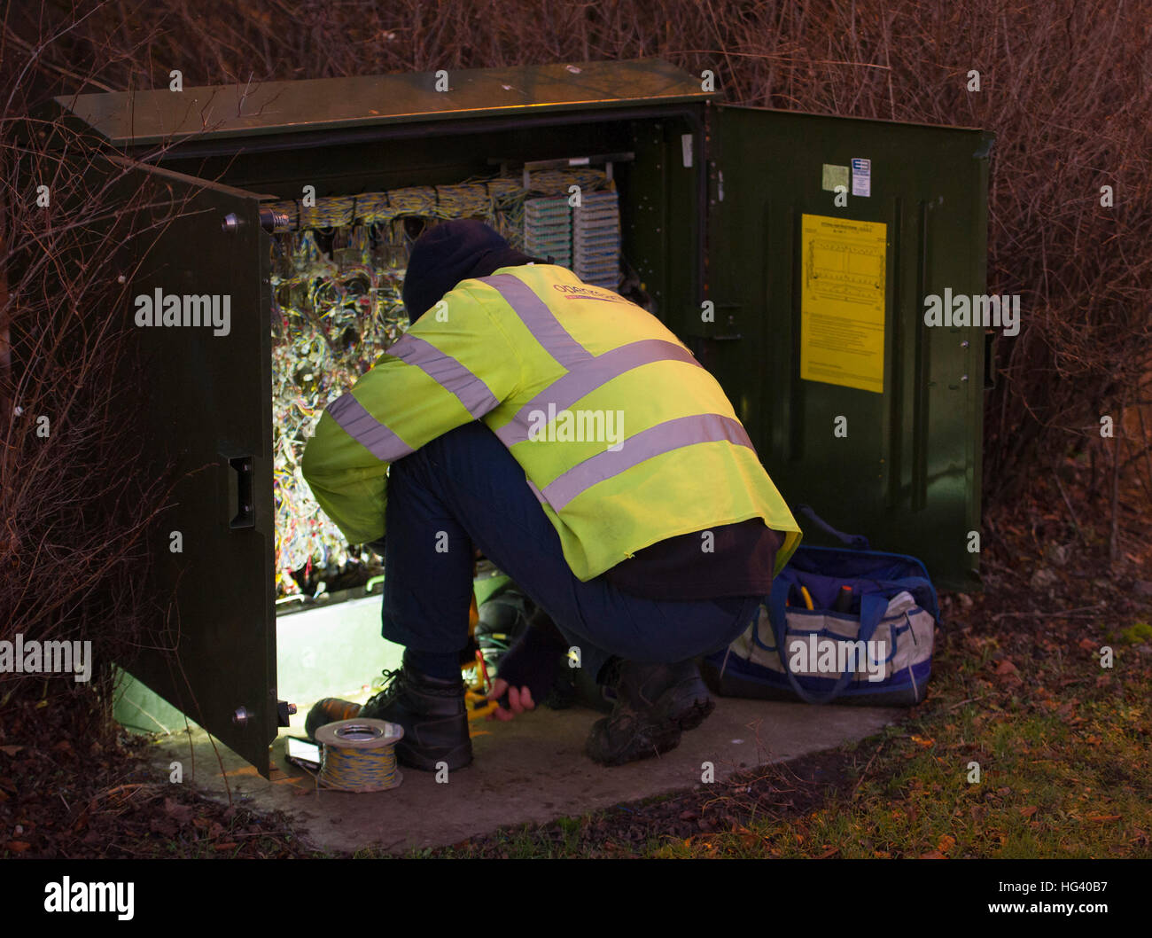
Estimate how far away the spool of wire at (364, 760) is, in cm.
413.3
